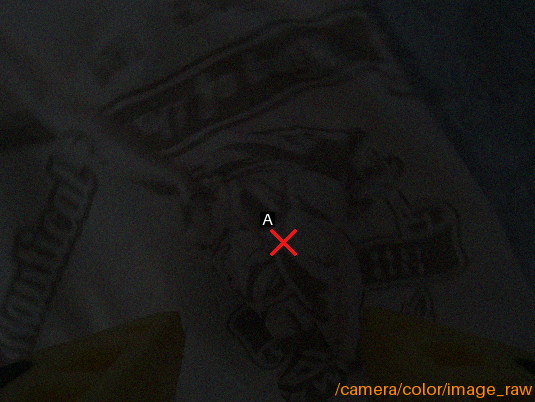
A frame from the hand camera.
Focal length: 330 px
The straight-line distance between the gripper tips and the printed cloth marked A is 25 millimetres.
